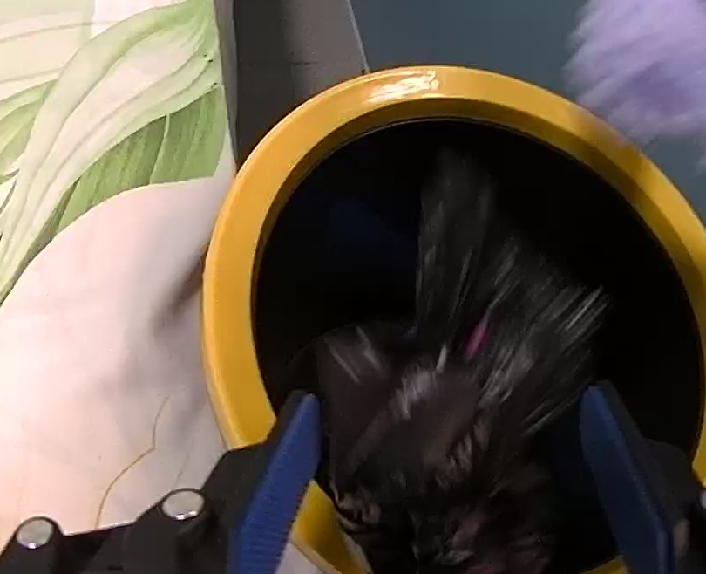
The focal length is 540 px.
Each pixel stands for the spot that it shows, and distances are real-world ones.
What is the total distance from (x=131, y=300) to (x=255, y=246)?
8.7 cm

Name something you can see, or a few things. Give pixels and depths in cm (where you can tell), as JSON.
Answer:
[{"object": "green patterned cover", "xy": [13, 20]}, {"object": "yellow-rimmed bin", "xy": [240, 229], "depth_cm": 20.2}, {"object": "blurred crumpled black bag", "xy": [450, 395]}]

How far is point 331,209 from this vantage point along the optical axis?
0.866 feet

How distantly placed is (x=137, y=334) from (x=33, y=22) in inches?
10.45

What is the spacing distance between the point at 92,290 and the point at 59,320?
0.91 inches

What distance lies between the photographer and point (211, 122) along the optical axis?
1.048 ft

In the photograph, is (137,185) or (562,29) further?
(562,29)

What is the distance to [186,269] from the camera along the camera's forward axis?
0.860ft

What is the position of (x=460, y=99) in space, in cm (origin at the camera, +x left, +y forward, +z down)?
(-5.5, 26.6, -9.8)

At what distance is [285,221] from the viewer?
23.1cm

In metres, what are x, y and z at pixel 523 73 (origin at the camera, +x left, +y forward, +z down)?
(-0.188, 0.553, -0.243)

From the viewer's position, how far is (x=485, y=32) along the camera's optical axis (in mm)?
616

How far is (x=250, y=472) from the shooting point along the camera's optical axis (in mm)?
94

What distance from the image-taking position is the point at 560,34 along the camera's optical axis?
48.0 cm

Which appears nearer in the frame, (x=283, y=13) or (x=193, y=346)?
(x=193, y=346)

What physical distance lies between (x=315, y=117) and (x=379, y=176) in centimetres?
6.2

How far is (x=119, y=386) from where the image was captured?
0.228 m
